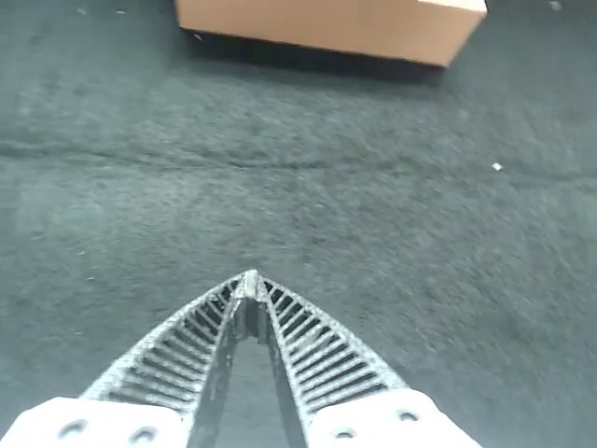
[request] what's the gap in depth from the surface at (481, 417) to the surface at (236, 107)
[millimeters] Format: JSON
[reply] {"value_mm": 40}
[request] Find the depth of the surface at (65, 317). [millimeters] Format: JSON
[reply] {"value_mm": 161}
[request] Please report the distance between the lens and the surface at (232, 408). [millimeters] Format: JSON
[reply] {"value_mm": 155}
[request] How far into the scene is the surface at (59, 144), counting from the camera? [millimeters] Format: JSON
[reply] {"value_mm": 190}
[request] depth of the surface at (509, 261)
[millimeters] Format: JSON
[reply] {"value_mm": 208}
